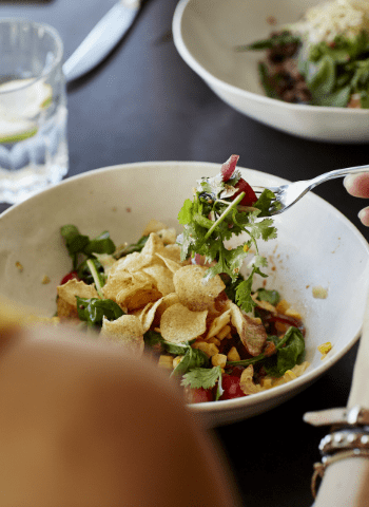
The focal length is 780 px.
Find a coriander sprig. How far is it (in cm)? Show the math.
Pixel: (221, 228)
Edge pixels: (205, 179), (254, 305)
Apparent size = sqrt((254 - 205)^2 + (305 - 179)^2) = 135 px
True size: about 7.6 cm
Depth = focal length * true size / apparent size = 780 * 7.6 / 135 = 43.9 cm
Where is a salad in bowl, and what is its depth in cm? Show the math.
Pixel: (192, 295)
Edge pixels: (61, 233), (304, 341)
Apparent size = sqrt((304 - 61)^2 + (341 - 233)^2) = 266 px
True size: about 15.2 cm
Depth = focal length * true size / apparent size = 780 * 15.2 / 266 = 44.6 cm
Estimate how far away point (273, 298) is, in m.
0.496
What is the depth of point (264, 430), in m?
0.429
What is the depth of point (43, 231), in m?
0.511
